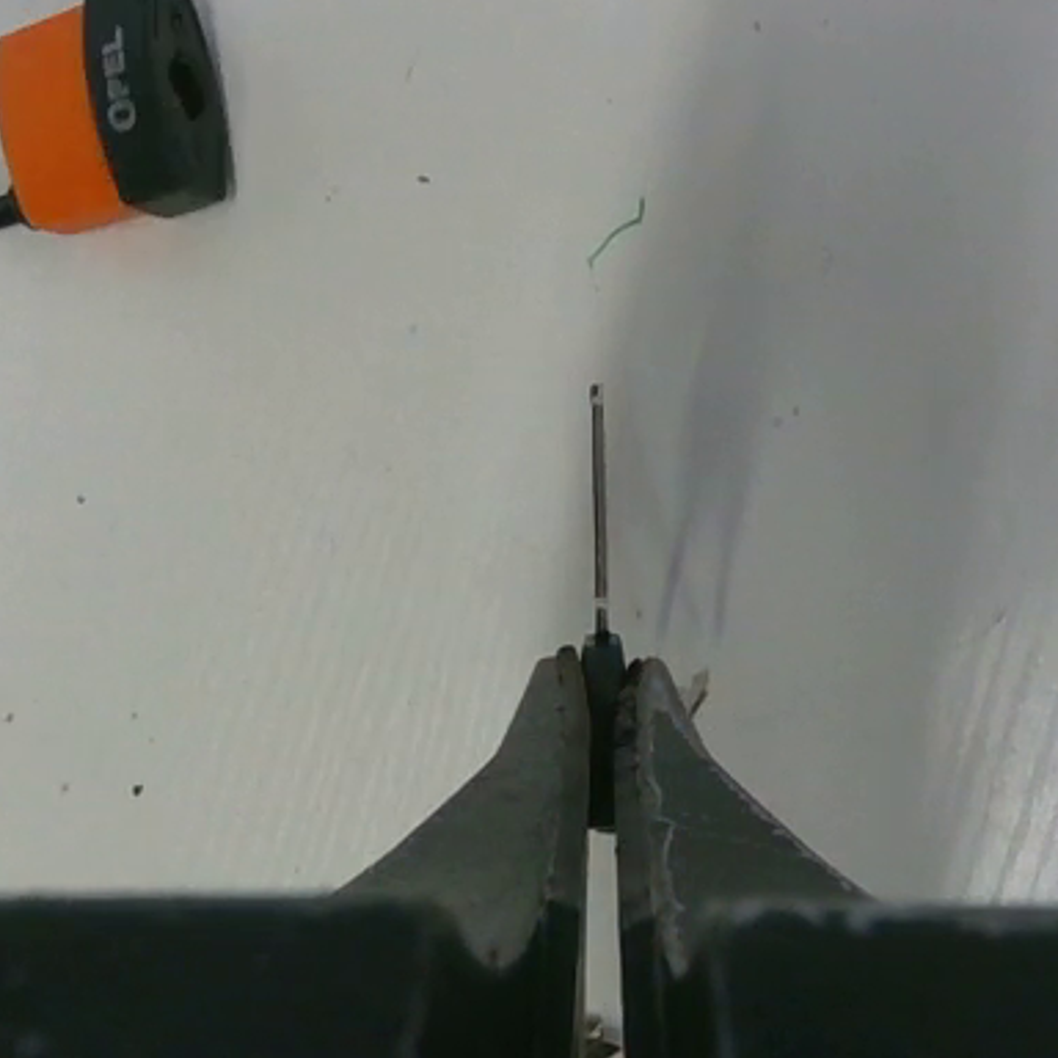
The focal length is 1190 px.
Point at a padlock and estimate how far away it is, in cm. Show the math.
Position in the image: (95, 89)
Endpoints: (36, 24), (94, 228)
Apparent span = √((94 - 36)² + (228 - 24)²) = 212 px
True span ≈ 4.2 cm
Distance from the camera = focal length × true span / apparent span = 1190 × 4.2 / 212 = 23.6 cm
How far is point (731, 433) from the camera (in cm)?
23.4
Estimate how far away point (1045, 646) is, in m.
0.222
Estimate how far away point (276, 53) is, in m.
0.256
